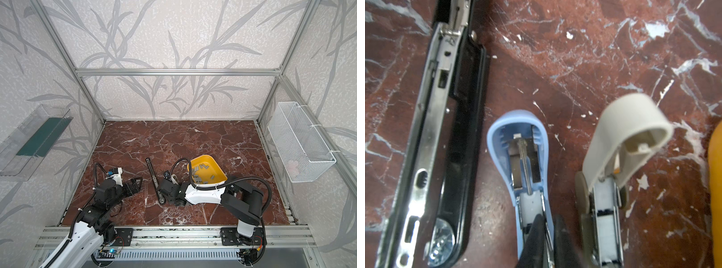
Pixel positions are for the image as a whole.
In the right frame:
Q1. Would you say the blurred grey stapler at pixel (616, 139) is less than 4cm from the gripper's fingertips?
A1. No

